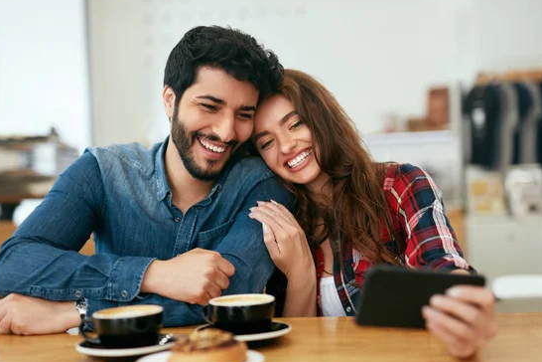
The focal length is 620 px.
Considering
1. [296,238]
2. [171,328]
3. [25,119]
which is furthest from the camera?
[25,119]

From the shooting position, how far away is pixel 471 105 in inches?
205

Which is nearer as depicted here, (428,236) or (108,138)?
(428,236)

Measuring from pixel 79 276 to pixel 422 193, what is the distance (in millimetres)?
856

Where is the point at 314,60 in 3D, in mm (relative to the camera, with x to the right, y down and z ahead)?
(400, -1116, 5753)

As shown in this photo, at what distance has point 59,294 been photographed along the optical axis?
4.37 feet

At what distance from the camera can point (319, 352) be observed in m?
1.01

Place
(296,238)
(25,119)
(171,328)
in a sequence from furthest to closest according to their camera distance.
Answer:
(25,119) → (296,238) → (171,328)

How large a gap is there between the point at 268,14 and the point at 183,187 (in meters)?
4.38

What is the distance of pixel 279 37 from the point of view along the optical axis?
5.79 meters

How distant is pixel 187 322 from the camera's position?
1293mm

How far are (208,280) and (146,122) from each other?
4.71 metres

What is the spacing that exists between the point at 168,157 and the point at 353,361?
0.98 metres

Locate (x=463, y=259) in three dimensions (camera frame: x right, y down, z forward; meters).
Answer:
(0.43, 0.17, 1.39)

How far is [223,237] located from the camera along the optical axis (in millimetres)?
1604

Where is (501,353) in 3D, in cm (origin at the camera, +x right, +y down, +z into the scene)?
(37, 27, 98)

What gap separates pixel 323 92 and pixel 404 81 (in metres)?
4.05

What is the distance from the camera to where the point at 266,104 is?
177 cm

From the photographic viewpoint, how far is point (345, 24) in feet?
18.8

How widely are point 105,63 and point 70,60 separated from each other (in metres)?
0.38

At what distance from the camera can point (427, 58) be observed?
222 inches

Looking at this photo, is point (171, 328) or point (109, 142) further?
point (109, 142)

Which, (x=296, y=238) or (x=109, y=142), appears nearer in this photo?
(x=296, y=238)
